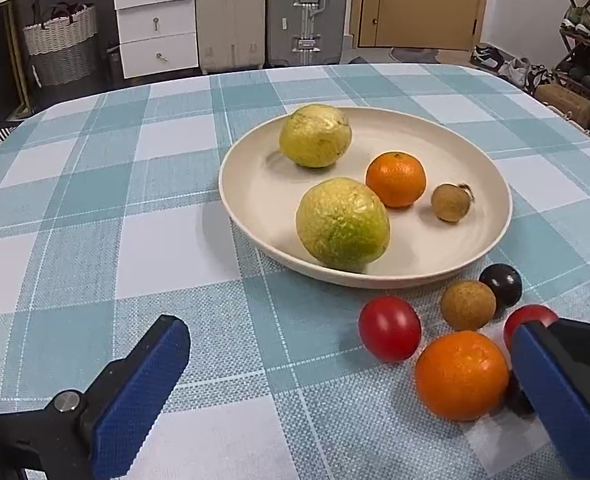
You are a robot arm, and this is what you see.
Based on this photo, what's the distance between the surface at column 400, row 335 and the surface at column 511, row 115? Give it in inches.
16.8 in
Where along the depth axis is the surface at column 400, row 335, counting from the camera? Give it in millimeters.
192 mm
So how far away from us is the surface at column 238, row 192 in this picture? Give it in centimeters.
30.2 cm
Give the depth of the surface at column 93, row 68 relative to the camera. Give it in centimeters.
189.3 cm
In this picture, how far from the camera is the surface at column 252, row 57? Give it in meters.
1.956 m
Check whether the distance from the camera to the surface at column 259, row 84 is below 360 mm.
no
